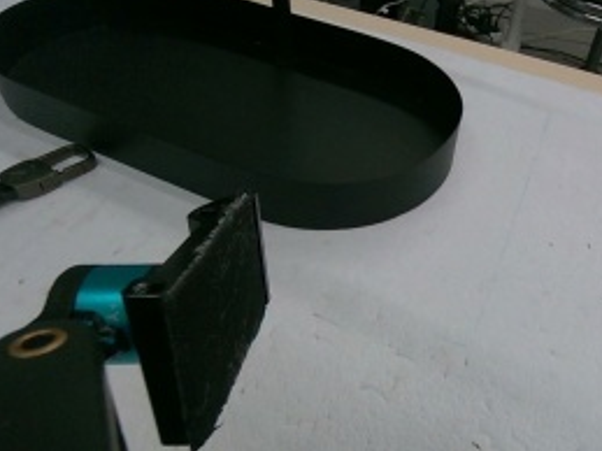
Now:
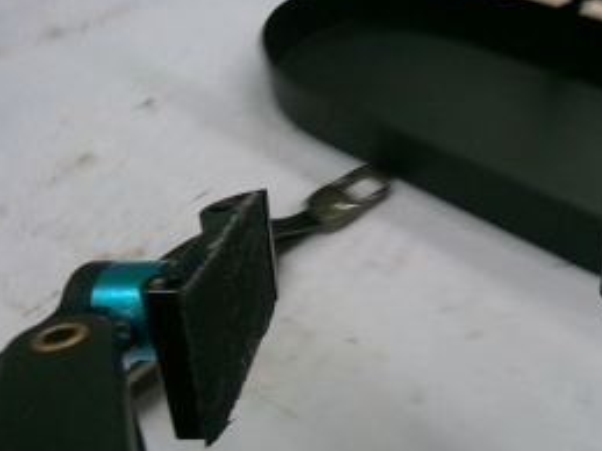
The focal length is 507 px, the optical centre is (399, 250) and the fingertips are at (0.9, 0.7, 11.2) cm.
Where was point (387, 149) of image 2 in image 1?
[95, 132]
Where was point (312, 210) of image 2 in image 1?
[8, 180]
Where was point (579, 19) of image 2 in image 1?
[291, 17]
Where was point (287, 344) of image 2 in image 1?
out of view
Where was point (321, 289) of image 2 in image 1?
[3, 243]
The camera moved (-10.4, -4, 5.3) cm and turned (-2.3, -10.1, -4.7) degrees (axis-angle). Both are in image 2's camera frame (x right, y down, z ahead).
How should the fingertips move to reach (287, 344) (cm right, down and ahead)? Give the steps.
Match in image 1: out of view, so can't triangulate
Depth ≈ 18.3 cm
Right of the camera = (x - centre x) × depth / focal length = (287 - 399) × 18.3 / 507 = -4.0 cm
Down from the camera = (y - centre y) × depth / focal length = (344 - 250) × 18.3 / 507 = 3.4 cm
From the fingertips = (right, down, depth) - fingertips = (-4.0, 3.4, 18.3) - (0.9, 0.7, 11.2) = (-4.9, 2.7, 7.1) cm
Between the fingers? no
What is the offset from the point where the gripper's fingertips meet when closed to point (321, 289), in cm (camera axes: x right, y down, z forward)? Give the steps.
Match in image 1: (3, 243)
Lens distortion: small
Corrected for the turn = (3, 243) rotated by (2.3, 10.1, 4.7) degrees = (132, 199)
Disparity in x = 132 - 321 = -189 px
Pixels from centre = 132 - 399 = -267 px
Depth = (focal length × move right - pixels from centre × move ahead) / disparity = (507 × (-10.4) - (-267) × 5.3) / (-189) = (-5272.8 - (-1415.1)) / (-189) = -3857.7 / (-189) = 20.4 cm
Right of the camera = (x - centre x) × depth / focal length = (321 - 399) × 20.4 / 507 = -3.1 cm
Down from the camera = (y - centre y) × depth / focal length = (289 - 250) × 20.4 / 507 = 1.6 cm
From the fingertips = (right, down, depth) - fingertips = (-3.1, 1.6, 20.4) - (0.9, 0.7, 11.2) = (-4.0, 0.9, 9.2) cm
Between the fingers? no
